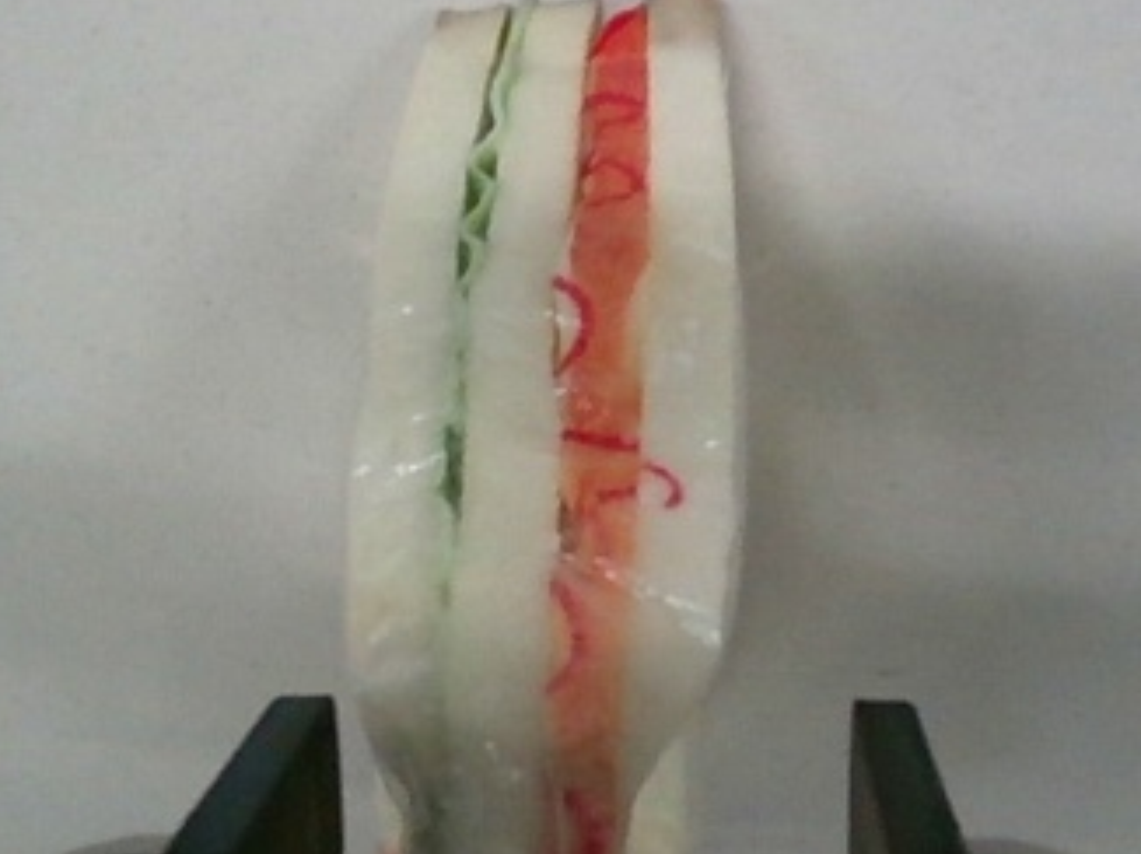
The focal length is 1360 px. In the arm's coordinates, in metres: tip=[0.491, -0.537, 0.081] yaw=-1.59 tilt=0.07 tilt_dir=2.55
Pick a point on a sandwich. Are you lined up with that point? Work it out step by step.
Sandwich: at (547, 516)
Going straight down, the gripper lands at: (601, 754)
Gap right in the image: about -0.007 m
Gap up in the image: about 0.025 m
Image right, in the arm's axes = (cos(yaw), sin(yaw)) = (cos(-1.59), sin(-1.59)) = (-0.019, -1.000)
Image up, in the arm's axes = (-sin(yaw), cos(yaw)) = (1.000, -0.019)
Move = gap right * image right + gap up * image up = -0.007 * (-0.019, -1.000) + 0.025 * (1.000, -0.019) = (0.025, 0.007) m
Target = tip + move = (0.491, -0.537) + (0.025, 0.007) = (0.516, -0.530) m
Distance to move = sqrt(0.025^2 + 0.007^2) = 0.026 m
Lined up (within 0.02 m)? 0.026 >= 0.02, so no
